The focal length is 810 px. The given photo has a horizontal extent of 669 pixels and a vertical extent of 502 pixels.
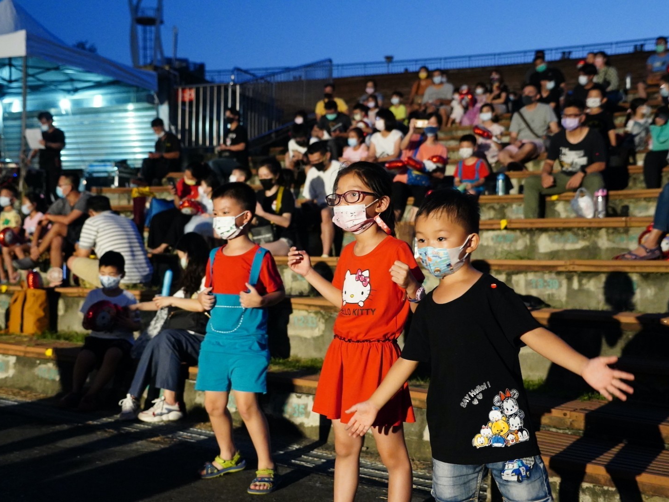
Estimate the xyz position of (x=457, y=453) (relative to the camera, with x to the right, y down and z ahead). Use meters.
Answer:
(0.49, 0.80, 3.18)

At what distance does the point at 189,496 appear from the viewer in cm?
477

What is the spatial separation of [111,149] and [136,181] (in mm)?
4561

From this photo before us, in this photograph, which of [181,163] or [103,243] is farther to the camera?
[181,163]

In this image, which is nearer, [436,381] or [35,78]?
[436,381]

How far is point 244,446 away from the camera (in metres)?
5.91

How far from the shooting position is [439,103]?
18524 mm

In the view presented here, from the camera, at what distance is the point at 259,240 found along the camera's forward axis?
31.6 ft

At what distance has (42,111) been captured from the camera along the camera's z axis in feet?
59.7

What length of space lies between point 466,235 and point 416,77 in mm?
24361

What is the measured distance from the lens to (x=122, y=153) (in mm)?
18442

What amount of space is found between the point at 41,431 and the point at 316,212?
184 inches

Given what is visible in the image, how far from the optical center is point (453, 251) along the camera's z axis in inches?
131

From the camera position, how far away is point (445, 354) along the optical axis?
3306mm

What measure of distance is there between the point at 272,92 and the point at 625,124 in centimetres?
925

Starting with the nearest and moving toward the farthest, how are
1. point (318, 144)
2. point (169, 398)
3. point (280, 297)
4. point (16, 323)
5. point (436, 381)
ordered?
1. point (436, 381)
2. point (280, 297)
3. point (169, 398)
4. point (16, 323)
5. point (318, 144)

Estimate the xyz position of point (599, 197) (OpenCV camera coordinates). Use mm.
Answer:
(2867, -577, 8788)

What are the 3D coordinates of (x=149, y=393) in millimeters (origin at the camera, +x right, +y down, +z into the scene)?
(-1594, 1230, 6917)

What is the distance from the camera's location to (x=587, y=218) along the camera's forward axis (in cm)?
823

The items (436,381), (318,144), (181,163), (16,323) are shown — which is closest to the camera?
(436,381)

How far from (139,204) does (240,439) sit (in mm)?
5960

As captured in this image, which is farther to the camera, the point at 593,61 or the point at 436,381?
the point at 593,61

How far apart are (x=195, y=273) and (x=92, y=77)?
38.3ft
